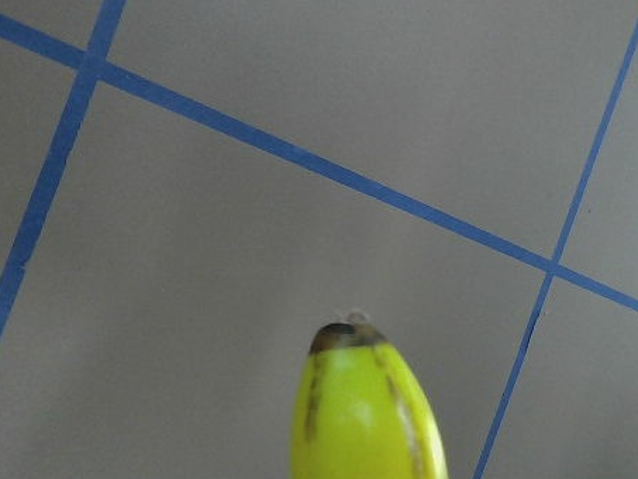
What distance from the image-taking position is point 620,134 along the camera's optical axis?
1.820ft

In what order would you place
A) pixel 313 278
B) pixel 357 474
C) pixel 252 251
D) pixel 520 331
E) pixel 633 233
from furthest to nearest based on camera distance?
pixel 633 233
pixel 520 331
pixel 313 278
pixel 252 251
pixel 357 474

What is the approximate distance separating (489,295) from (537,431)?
15.5cm

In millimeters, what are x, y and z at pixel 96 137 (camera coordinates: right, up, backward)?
(-112, 51, -330)

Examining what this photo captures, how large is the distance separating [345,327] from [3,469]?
0.884 feet

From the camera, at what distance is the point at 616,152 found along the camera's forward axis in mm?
557

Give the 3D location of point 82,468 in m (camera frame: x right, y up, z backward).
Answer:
(-0.129, -0.125, -0.362)

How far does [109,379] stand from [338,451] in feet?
0.83

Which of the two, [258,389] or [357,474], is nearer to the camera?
[357,474]

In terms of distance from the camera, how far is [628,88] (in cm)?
54.8

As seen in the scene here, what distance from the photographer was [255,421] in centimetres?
41.6

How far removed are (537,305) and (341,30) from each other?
0.29 metres

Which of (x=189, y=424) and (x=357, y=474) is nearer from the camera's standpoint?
(x=357, y=474)

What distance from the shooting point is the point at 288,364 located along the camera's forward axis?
1.379 feet

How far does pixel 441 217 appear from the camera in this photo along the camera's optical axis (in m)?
0.47

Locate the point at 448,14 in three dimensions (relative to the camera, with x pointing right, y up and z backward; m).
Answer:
(0.086, 0.150, -0.431)

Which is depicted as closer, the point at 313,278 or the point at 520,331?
the point at 313,278

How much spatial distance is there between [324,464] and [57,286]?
239mm

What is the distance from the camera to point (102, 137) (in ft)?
1.09

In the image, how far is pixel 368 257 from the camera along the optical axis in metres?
0.44

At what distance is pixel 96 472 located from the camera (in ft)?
1.20

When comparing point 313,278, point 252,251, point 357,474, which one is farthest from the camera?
point 313,278

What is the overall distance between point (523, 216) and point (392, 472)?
0.41 metres
